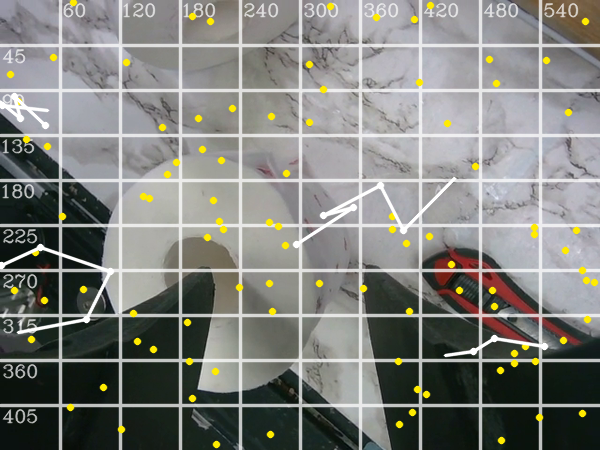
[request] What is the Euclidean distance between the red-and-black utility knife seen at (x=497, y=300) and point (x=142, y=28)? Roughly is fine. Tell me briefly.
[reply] The distance from the red-and-black utility knife seen at (x=497, y=300) to point (x=142, y=28) is 10 in.
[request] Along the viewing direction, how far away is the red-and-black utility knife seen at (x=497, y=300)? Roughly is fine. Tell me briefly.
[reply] The red-and-black utility knife seen at (x=497, y=300) appears at a camera distance of 9 in.
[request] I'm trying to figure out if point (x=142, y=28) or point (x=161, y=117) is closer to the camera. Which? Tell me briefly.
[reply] In the comparison between point (x=142, y=28) and point (x=161, y=117), the closer to the camera is point (x=142, y=28).
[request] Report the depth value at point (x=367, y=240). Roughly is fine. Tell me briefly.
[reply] The distance from the camera to point (x=367, y=240) is 10 in.
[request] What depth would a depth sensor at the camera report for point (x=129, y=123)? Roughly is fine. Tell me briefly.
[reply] The distance between the lens and point (x=129, y=123) is 12 in.
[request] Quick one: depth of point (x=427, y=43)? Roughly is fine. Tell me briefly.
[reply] In this image, the depth of point (x=427, y=43) is roughly 9 in.
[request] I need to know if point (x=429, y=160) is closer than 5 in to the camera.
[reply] No.
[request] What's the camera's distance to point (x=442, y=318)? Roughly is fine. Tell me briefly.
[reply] The distance between the lens and point (x=442, y=318) is 4 in.
